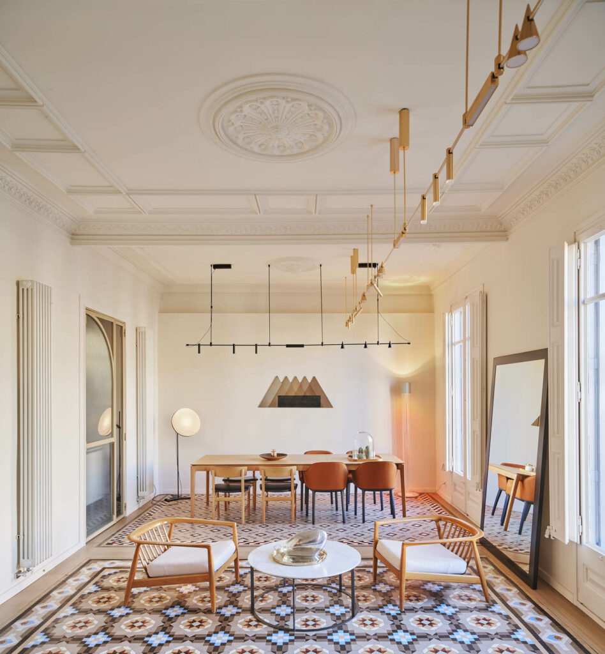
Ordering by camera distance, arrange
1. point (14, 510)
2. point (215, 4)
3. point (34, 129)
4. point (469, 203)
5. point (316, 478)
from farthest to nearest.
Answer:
point (316, 478), point (469, 203), point (14, 510), point (34, 129), point (215, 4)

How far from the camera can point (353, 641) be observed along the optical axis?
3871mm

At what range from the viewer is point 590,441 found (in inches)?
173

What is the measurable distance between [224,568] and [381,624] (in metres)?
1.40

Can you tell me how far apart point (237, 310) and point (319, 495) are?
364cm

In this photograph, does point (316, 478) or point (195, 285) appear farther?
point (195, 285)

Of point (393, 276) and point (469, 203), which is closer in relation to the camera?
point (469, 203)

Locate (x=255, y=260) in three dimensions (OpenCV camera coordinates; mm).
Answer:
(-706, -1004, 8148)

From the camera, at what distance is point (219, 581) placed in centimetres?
504

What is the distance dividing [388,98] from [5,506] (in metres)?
4.45

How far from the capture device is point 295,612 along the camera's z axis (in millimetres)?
4289

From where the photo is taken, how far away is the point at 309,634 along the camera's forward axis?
398 centimetres

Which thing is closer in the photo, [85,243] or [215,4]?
[215,4]

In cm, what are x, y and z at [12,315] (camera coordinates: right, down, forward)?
(-258, -10, 481)

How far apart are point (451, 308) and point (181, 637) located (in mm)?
6282

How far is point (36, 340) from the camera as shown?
5039 millimetres

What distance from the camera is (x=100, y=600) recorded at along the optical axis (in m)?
4.64

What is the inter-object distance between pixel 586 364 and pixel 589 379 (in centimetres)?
12

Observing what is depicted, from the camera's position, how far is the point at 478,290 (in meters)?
7.11

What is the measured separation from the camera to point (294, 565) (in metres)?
4.33

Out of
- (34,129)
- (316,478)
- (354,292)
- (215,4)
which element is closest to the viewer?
(215,4)

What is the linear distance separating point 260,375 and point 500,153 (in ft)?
21.0

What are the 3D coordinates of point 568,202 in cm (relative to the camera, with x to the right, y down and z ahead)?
(230, -108, 467)
